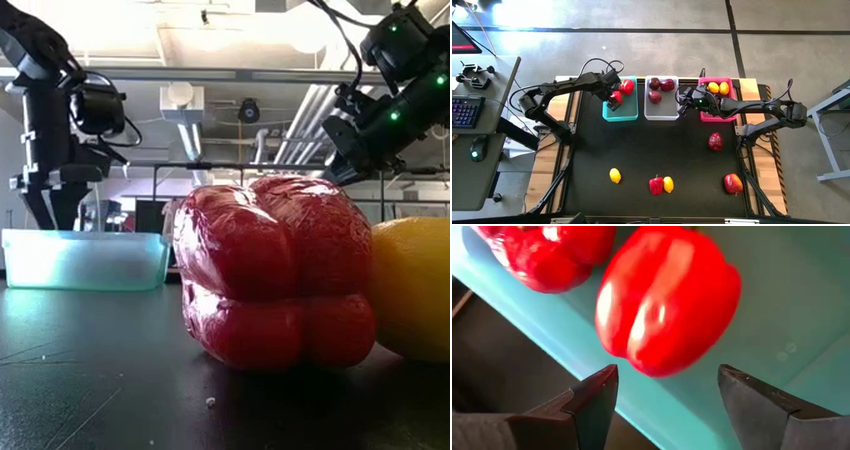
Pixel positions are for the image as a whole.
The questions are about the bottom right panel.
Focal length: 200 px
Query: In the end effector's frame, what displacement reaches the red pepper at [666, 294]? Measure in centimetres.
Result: 0.4 cm left, 4.3 cm up and 0.1 cm back.
